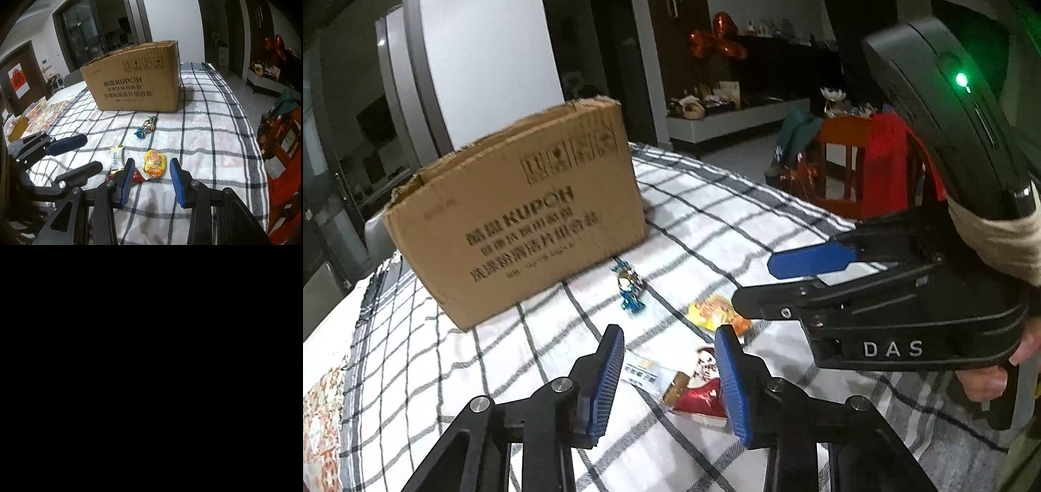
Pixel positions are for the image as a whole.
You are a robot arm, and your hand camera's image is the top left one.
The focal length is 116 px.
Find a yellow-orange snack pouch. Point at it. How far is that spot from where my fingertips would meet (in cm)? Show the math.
Where the fingertips would meet: at (153, 161), depth ≈ 12.9 cm
Yellow-orange snack pouch: at (155, 163), depth ≈ 16.5 cm
Ahead = object depth - fingertip depth = 16.5 - 12.9 = 3.6 cm
Right of the fingertips ≈ 0.3 cm
Down from the fingertips ≈ 1.2 cm
Straight-line distance = √(ahead² + right² + down²) = √(3.6² + 0.3² + 1.2²) = 3.8 cm
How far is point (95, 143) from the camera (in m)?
0.240
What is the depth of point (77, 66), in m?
1.540
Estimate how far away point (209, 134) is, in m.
0.201
